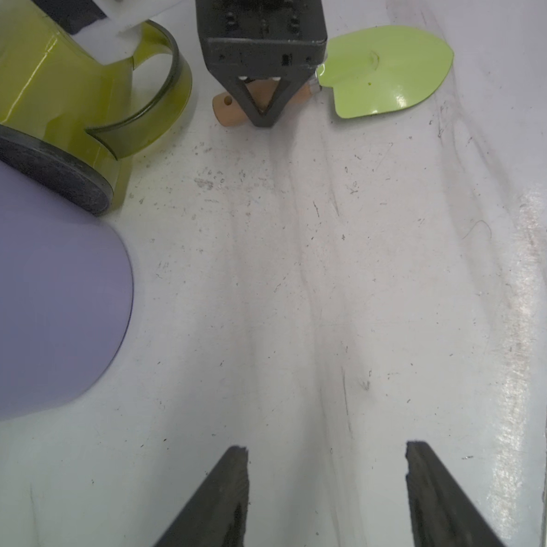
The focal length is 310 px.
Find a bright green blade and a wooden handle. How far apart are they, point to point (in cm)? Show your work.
Bright green blade: at (385, 68), depth ≈ 23.6 cm
Wooden handle: at (230, 114), depth ≈ 24.6 cm
Gap in the image plane ≈ 12.2 cm
Depth gap = 24.6 - 23.6 = 1.0 cm
Distance = √(gap in the image plane² + depth gap²) = √(12.2² + 1.0²) = 12.2 cm
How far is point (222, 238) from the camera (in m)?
0.25
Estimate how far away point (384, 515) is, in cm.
19.0
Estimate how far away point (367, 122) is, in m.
0.24
